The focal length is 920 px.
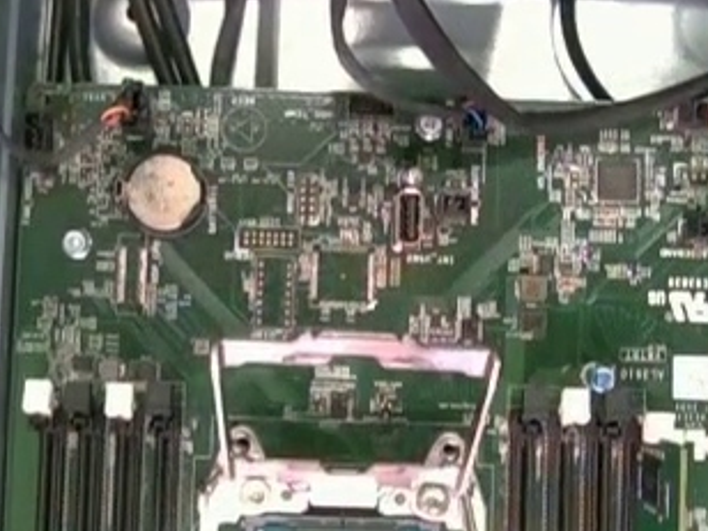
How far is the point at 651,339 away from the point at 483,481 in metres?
0.060

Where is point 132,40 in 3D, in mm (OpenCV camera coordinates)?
(-65, -66, 265)

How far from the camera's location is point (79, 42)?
0.262 meters

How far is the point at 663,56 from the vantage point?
0.875ft

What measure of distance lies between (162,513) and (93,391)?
3.8 cm

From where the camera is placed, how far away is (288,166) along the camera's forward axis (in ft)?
0.815

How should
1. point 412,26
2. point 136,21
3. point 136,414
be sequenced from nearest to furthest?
point 412,26, point 136,414, point 136,21

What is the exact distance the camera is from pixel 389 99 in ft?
0.807

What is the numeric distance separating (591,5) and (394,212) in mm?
89

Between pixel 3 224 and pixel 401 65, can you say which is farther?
pixel 401 65

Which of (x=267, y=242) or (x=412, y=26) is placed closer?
(x=412, y=26)

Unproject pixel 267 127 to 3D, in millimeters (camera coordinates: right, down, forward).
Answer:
(-24, -38, 249)

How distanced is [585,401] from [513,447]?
0.026 meters

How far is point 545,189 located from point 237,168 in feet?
0.276

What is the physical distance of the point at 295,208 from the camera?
0.248m

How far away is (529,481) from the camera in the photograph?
24.3cm

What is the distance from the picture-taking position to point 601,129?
0.252m

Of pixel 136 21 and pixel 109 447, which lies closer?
pixel 109 447

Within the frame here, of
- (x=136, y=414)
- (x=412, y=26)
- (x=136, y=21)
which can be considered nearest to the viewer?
(x=412, y=26)

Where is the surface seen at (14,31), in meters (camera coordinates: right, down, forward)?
(-0.091, -0.063, 0.242)

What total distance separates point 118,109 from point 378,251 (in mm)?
77

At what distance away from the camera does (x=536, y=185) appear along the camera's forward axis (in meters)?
0.250

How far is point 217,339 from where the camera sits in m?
0.241
